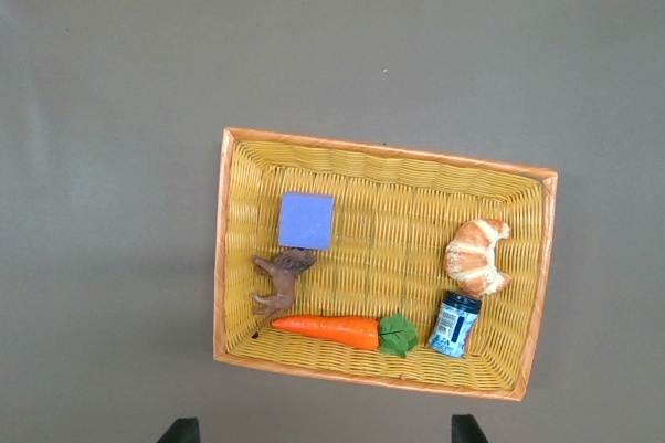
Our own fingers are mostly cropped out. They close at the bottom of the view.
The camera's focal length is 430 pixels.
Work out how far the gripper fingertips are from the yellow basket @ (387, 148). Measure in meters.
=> 0.377 m
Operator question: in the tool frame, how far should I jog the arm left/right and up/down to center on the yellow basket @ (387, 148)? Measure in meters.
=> right: 0.049 m, up: 0.155 m
